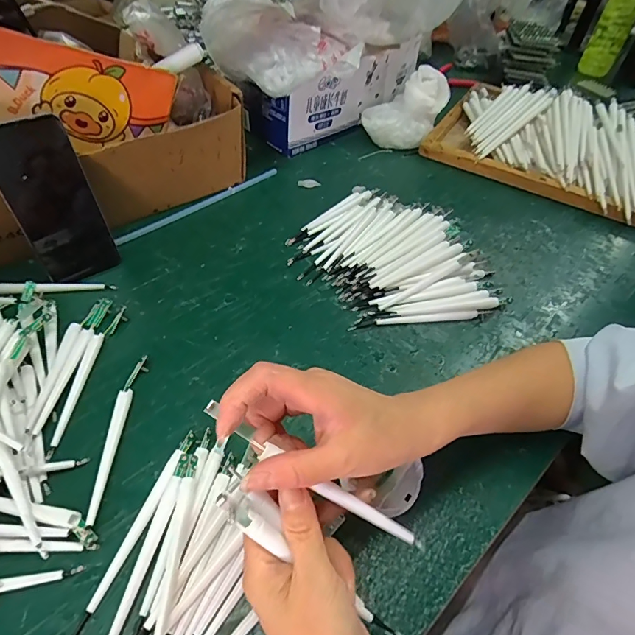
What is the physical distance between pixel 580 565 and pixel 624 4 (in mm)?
910

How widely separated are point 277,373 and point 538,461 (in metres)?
0.271

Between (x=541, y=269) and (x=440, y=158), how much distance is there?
255mm

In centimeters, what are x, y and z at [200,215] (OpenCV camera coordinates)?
(-15.5, -13.4, 55.0)

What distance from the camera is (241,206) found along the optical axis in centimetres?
57.2

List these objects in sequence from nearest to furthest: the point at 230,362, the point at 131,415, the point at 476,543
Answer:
the point at 476,543, the point at 131,415, the point at 230,362

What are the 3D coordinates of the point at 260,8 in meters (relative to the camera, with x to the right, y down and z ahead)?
(-0.078, -0.425, 0.573)

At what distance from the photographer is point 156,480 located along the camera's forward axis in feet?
1.097

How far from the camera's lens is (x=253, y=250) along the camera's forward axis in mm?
518

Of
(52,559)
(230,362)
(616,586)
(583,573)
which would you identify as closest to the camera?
(616,586)

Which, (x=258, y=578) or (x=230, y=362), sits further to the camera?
(x=230, y=362)

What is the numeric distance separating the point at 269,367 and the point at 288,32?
1.634 ft

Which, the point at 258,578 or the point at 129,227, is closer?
the point at 258,578

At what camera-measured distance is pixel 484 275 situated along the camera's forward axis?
499mm

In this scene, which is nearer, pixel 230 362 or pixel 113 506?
pixel 113 506

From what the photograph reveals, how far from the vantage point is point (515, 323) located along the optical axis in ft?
1.529

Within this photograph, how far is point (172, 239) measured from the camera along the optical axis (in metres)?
0.517

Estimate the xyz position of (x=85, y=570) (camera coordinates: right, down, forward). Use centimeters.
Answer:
(-16.1, 17.6, 29.1)

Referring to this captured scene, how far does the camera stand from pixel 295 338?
17.11 inches

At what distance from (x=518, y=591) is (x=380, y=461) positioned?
17.7 centimetres

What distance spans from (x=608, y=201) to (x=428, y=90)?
1.006ft

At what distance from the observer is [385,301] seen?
0.465 metres

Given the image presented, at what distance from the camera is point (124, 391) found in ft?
1.223
